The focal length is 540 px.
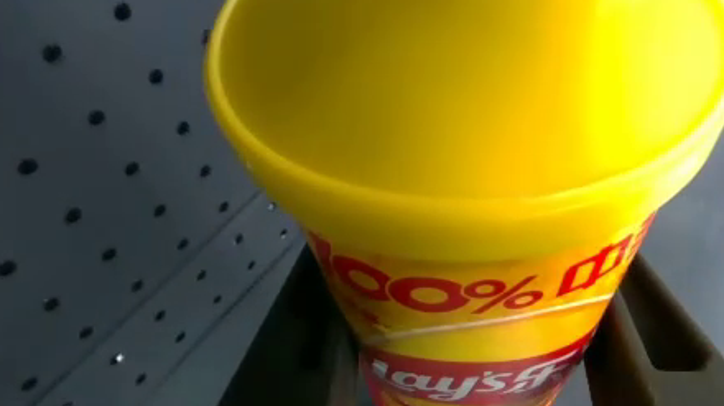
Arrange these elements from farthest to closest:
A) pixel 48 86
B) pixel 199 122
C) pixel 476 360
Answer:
pixel 199 122 > pixel 48 86 > pixel 476 360

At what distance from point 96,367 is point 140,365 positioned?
0.075 ft

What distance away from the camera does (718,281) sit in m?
0.25

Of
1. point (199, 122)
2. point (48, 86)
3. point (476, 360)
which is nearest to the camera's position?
point (476, 360)

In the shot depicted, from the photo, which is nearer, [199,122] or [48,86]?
[48,86]

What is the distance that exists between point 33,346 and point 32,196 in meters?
0.06

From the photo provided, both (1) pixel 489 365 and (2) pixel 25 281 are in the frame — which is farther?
(2) pixel 25 281

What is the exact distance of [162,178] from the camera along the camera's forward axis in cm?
23.6

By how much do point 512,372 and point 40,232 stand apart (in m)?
0.18

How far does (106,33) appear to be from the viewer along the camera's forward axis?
0.20 meters

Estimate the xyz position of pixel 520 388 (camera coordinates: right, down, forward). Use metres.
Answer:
(0.027, 0.032, 0.087)

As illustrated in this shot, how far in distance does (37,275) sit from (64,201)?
2.9 centimetres

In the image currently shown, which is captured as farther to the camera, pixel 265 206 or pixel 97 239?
pixel 265 206

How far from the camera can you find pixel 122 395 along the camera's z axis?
0.26 metres

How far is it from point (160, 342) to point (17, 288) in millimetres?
77

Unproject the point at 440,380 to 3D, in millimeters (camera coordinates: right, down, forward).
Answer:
(13, 29, 84)

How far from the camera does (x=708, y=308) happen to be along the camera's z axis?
0.24 meters

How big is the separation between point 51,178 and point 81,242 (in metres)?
0.03

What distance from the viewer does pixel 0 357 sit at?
0.684 feet

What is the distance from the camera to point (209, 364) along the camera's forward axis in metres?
0.27

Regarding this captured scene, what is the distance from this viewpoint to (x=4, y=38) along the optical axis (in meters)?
0.17

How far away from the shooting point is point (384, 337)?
0.261ft

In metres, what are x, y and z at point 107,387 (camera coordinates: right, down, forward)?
(-0.112, 0.083, 0.248)
